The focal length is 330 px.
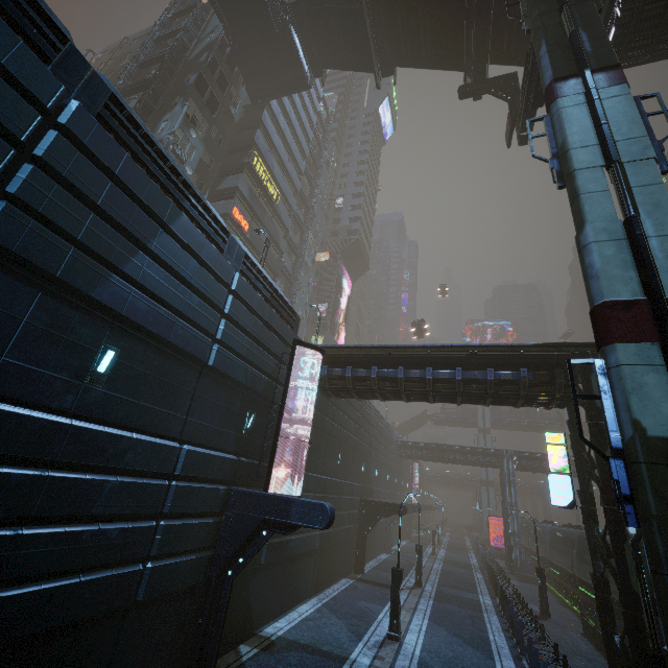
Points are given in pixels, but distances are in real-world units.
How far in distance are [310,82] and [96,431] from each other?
33830mm

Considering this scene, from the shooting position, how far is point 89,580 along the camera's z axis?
22.6 feet

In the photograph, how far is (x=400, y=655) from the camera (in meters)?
12.7

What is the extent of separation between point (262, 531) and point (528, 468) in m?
38.3

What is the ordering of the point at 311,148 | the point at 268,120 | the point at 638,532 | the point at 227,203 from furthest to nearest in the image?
the point at 311,148 → the point at 268,120 → the point at 227,203 → the point at 638,532

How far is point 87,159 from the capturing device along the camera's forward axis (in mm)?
7082

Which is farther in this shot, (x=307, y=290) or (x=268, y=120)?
(x=307, y=290)

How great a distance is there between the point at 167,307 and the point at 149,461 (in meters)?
3.97

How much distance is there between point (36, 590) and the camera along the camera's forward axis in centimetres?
603

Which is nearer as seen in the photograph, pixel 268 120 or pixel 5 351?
pixel 5 351

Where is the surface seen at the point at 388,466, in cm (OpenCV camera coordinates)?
(621, 1496, 3784)

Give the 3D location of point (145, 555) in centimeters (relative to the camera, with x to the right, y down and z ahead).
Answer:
(-460, 542, 816)

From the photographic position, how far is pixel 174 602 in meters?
9.23

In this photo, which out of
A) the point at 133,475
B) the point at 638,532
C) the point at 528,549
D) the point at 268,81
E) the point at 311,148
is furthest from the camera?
the point at 311,148

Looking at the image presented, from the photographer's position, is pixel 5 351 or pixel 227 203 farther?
pixel 227 203

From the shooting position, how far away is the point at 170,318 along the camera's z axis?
902 centimetres

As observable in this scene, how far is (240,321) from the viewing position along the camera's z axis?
472 inches

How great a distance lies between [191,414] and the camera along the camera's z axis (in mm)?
9953

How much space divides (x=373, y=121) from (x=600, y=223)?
75924mm

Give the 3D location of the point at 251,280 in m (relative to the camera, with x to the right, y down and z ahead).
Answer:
(-3.36, -2.17, 13.51)

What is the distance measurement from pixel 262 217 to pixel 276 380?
72.3 ft

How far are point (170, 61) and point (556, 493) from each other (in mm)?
37750

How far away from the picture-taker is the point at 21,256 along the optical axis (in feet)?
19.4
